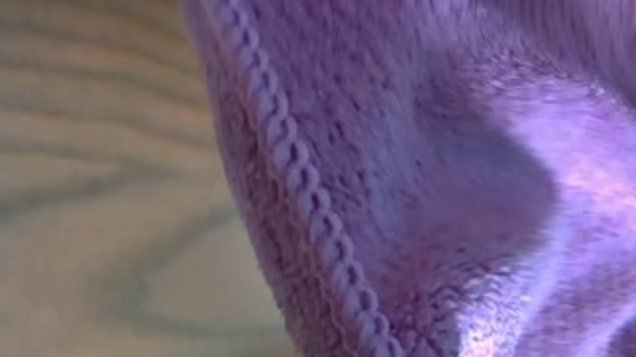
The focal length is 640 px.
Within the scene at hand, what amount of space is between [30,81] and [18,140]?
0.049ft

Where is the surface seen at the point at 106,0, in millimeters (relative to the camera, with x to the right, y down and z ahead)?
(-48, -41, 152)

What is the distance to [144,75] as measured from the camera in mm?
168

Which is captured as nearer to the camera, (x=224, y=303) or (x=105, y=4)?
(x=105, y=4)

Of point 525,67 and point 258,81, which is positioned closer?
point 258,81

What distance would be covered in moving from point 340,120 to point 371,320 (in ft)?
0.220

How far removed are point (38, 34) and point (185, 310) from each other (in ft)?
0.366

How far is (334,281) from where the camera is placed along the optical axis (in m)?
0.077

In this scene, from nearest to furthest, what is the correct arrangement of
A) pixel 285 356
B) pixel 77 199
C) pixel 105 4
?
1. pixel 105 4
2. pixel 77 199
3. pixel 285 356

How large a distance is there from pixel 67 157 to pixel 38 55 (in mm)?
29

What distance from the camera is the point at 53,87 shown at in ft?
0.510

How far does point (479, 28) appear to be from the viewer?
0.641 feet

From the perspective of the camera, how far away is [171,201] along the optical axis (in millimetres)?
196

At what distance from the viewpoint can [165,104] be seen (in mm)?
177

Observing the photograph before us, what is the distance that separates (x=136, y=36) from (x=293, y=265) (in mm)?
99

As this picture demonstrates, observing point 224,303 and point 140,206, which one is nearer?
point 140,206

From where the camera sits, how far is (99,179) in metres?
0.177

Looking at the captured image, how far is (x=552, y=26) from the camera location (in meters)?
0.241

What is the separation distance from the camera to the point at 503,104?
0.185 m

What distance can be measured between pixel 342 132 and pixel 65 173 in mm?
78

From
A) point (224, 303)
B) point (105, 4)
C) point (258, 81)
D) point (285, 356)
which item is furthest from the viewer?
point (285, 356)

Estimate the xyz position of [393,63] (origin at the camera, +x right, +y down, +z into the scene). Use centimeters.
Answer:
(2.0, -3.0, 16.2)

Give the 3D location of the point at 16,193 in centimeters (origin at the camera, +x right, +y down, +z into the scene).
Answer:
(-7.2, 0.3, 16.4)
